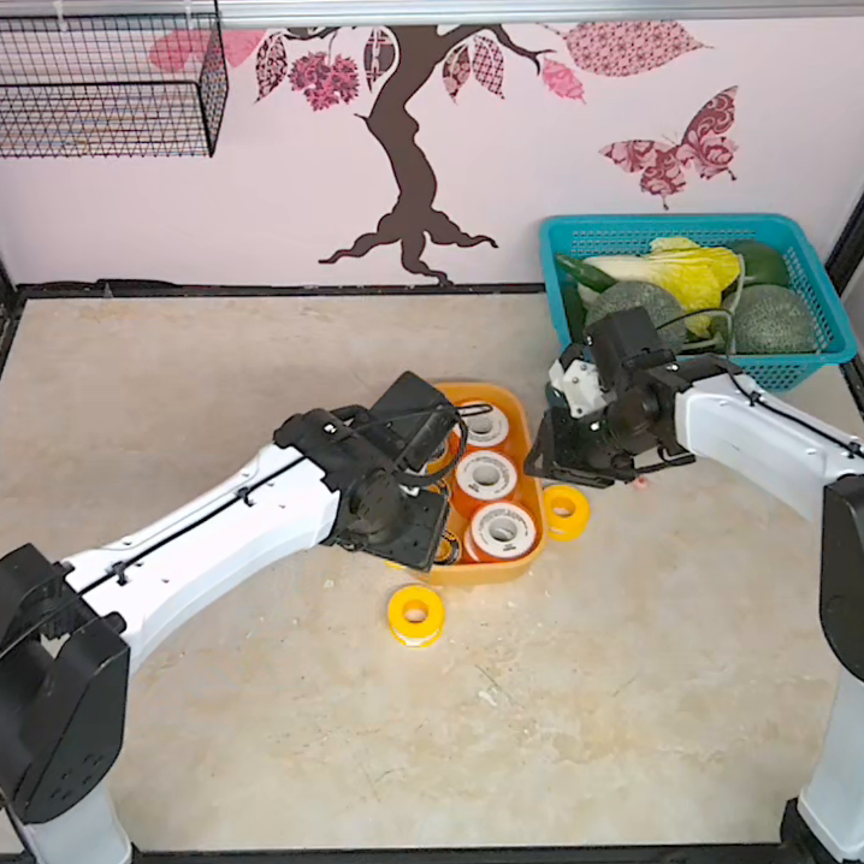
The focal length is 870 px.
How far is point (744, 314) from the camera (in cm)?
105.6
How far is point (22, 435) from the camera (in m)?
1.088
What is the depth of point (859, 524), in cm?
51.1
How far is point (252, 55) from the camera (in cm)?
103.3
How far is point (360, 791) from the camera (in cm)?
82.3
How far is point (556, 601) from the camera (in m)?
0.942
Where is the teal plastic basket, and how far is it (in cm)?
(589, 238), 119.3 cm
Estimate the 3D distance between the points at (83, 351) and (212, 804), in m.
0.612
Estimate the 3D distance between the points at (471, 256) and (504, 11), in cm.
36.8
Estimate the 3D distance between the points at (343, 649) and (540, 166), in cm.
65.6
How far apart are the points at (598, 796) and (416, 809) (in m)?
0.171
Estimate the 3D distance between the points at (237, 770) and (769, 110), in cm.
96.6
